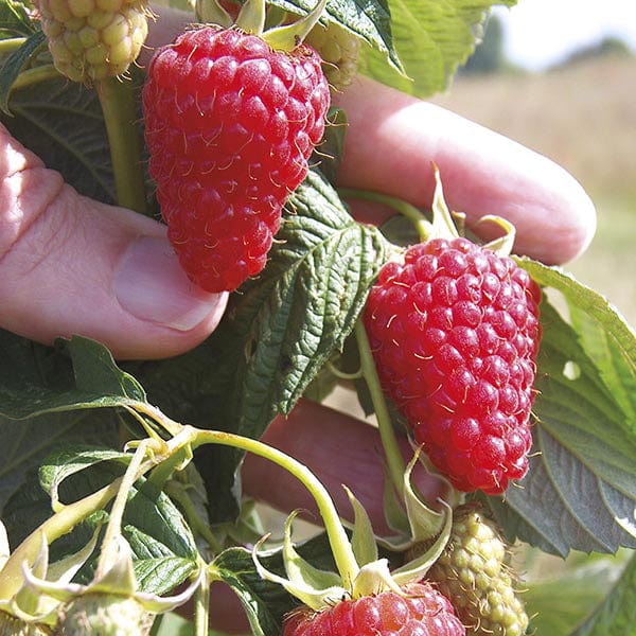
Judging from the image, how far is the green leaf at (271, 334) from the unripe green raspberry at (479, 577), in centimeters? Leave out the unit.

4.5

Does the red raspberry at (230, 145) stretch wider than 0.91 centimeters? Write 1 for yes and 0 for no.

1

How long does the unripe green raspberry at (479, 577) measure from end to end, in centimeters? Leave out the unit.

1.8

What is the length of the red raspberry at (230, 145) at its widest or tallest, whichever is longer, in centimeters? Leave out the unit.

3.4

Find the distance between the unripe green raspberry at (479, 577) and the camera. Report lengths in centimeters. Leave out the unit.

20.9

